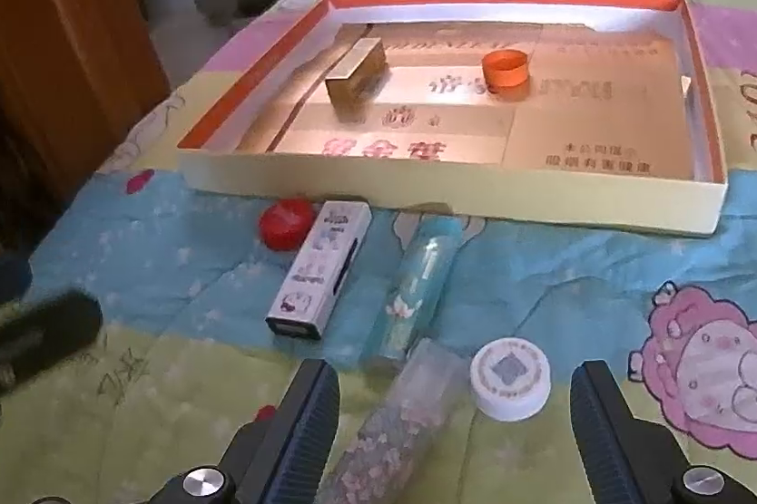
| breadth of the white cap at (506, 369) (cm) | 2.9 |
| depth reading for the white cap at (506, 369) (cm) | 20.0 |
